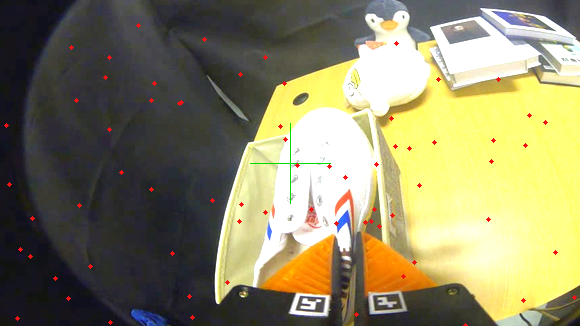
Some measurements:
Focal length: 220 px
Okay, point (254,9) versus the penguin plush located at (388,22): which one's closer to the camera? The penguin plush located at (388,22) is the nearer one.
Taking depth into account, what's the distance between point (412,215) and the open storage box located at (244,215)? It's about 25.5 centimeters.
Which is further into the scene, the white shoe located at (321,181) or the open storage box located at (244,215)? The open storage box, by depth.
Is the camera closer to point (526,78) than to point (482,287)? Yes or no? No
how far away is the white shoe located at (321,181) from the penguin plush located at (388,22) It comes to 45.3 centimeters.
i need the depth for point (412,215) Depth: 30.4 centimeters.
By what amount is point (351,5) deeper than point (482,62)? That's about 26.7 centimeters.
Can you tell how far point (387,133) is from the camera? Looks like 41.2 centimeters.
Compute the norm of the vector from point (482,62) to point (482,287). About 44.4 centimeters apart.
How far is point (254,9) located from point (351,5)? About 33.6 centimeters, straight-line.
